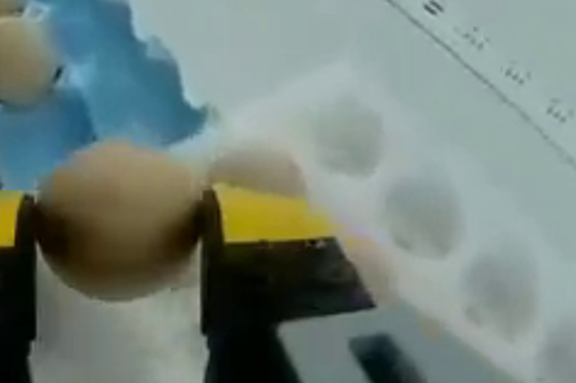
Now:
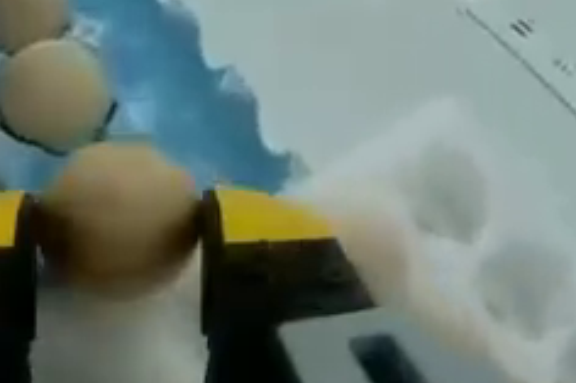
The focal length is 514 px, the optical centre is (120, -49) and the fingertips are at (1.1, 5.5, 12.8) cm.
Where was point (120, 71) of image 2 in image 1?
[65, 43]
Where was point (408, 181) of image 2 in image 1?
[315, 130]
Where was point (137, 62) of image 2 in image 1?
[79, 37]
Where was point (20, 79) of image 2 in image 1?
out of view
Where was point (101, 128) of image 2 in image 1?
[49, 87]
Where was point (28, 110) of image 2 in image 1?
out of view
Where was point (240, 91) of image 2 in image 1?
[165, 57]
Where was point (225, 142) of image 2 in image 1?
[154, 99]
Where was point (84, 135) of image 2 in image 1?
[35, 93]
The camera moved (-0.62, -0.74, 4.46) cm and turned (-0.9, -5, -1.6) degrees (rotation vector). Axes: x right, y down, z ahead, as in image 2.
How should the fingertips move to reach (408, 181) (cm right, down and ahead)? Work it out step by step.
Same point in image 1: (315, 130)
Lens distortion: too large to triangulate
Depth by eye ≈ 15.3 cm
Right of the camera ≈ 10.6 cm
Down from the camera ≈ 8.5 cm
Offset = (right, down, depth) - fingertips = (10.6, 8.5, 15.3) - (1.1, 5.5, 12.8) = (9.5, 3.0, 2.5) cm
Would the fingertips close on that exact spot? no
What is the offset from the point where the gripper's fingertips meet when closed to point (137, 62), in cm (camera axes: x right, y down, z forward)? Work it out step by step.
Same point in image 1: (79, 37)
Lens distortion: small
Corrected for the turn = (79, 37) rotated by (0.9, 5, 1.6) degrees = (122, 28)
Parallax in y = 28 - 62 = -34 px
Pixels from centre = 28 - (-49) = 77 px
Depth = (focal length × move down - pixels from centre × move ahead) / parallax = (514 × (-0.74) - 77 × 4.46) / (-34) = (-380.36 - 343.42) / (-34) = -723.78 / (-34) = 21.3 cm
Right of the camera = (x - centre x) × depth / focal length = (137 - 120) × 21.3 / 514 = 0.7 cm
Down from the camera = (y - centre y) × depth / focal length = (62 - (-49)) × 21.3 / 514 = 4.6 cm
Offset = (right, down, depth) - fingertips = (0.7, 4.6, 21.3) - (1.1, 5.5, 12.8) = (-0.4, -0.9, 8.5) cm
Would the fingertips close on that exact spot? no
